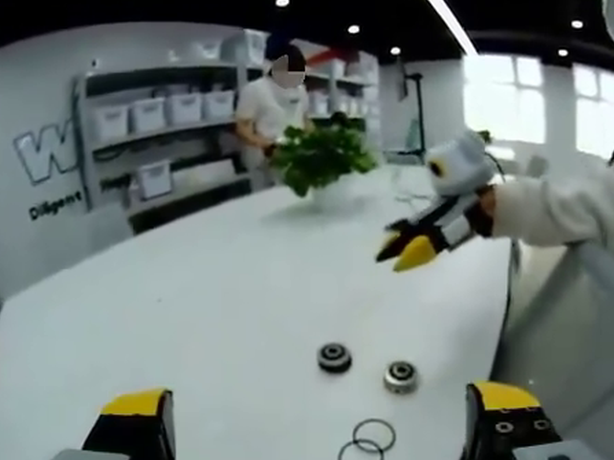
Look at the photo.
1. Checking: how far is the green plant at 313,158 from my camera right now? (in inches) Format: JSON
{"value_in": 34.9}
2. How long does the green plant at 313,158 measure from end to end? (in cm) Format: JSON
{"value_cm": 29.8}
